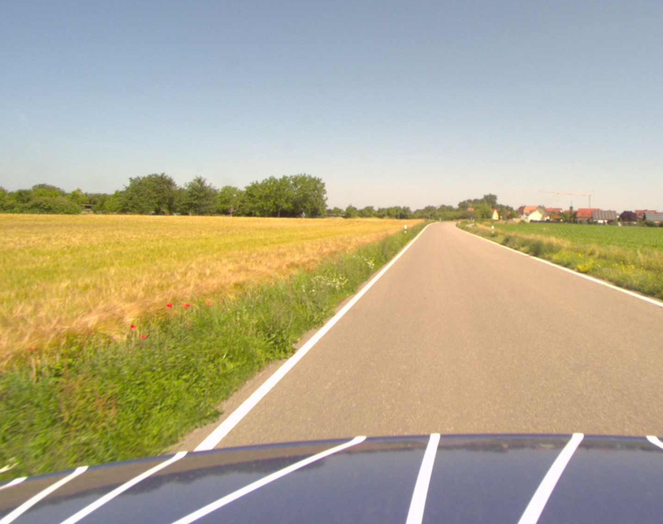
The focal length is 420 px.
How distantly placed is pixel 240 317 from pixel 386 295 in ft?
11.6

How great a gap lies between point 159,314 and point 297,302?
1.95 meters

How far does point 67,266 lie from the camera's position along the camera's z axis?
1475cm

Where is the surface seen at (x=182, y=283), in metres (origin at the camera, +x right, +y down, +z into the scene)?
(-2.99, 0.42, 10.39)

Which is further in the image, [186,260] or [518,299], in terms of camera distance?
[186,260]

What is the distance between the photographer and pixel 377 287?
1063cm

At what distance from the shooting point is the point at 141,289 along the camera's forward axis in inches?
375

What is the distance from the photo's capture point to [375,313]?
7769 mm

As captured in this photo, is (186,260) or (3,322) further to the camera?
(186,260)

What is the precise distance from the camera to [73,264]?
15.0 meters

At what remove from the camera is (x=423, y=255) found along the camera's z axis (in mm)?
18273

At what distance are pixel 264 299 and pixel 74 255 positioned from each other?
12628mm

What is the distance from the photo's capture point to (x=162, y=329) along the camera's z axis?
241 inches

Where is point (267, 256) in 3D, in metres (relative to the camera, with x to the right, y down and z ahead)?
(-1.98, -0.24, 16.23)

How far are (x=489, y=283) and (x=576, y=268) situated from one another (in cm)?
358

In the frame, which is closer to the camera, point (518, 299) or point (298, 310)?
point (298, 310)

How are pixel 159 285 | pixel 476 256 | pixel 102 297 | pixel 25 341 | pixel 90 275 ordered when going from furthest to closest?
1. pixel 476 256
2. pixel 90 275
3. pixel 159 285
4. pixel 102 297
5. pixel 25 341

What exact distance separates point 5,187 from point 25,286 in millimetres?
100497

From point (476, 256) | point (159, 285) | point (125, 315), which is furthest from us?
point (476, 256)

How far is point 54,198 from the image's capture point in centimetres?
8848

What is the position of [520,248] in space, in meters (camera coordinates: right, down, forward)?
(9.28, -0.57, 19.07)

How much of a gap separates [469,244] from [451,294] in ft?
53.8

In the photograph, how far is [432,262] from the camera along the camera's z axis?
51.0 ft
